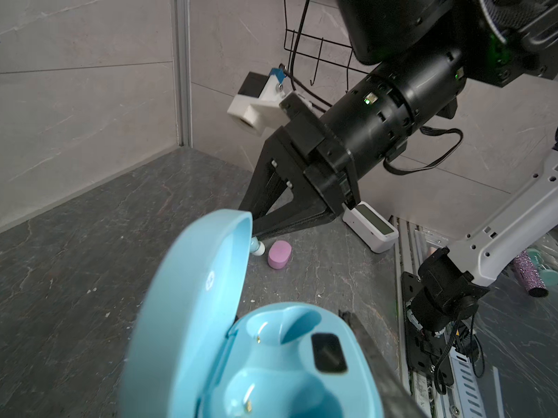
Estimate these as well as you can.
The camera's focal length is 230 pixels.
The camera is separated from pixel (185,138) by 81.8 cm.
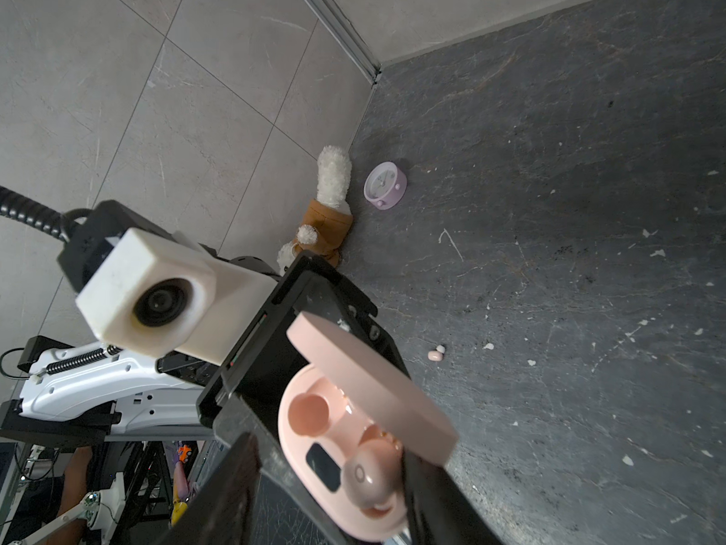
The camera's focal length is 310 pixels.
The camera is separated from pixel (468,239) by 50.6 cm.
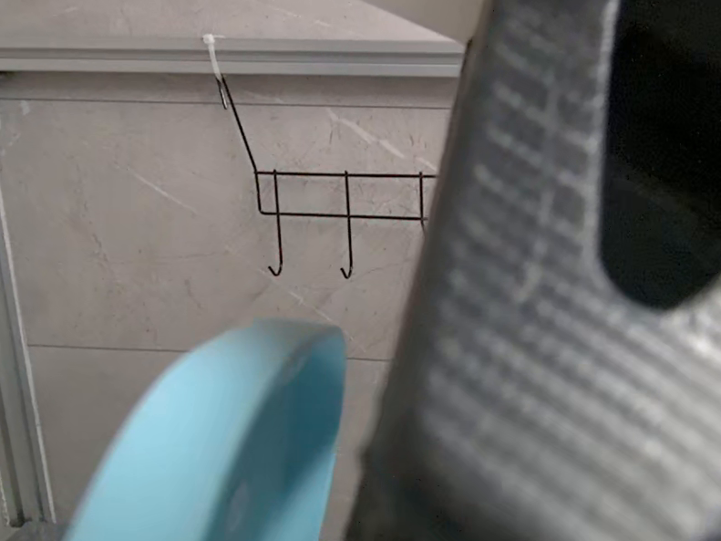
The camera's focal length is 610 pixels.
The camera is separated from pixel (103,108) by 67.6 cm.
